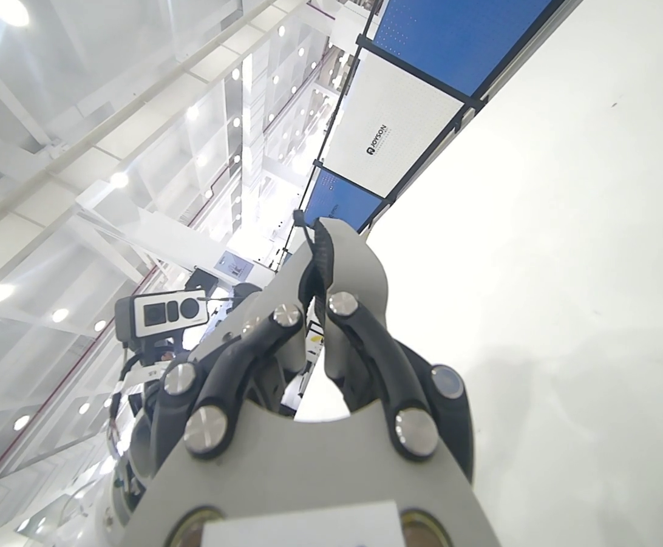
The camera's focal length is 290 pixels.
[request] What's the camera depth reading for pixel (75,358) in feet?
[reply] Its depth is about 20.8 ft.
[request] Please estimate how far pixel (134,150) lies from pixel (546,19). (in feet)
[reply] About 19.2 ft.
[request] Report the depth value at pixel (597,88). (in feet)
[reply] It's 0.7 ft away.
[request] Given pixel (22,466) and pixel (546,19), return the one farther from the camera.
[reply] Pixel (22,466) is farther.
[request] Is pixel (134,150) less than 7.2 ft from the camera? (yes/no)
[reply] No
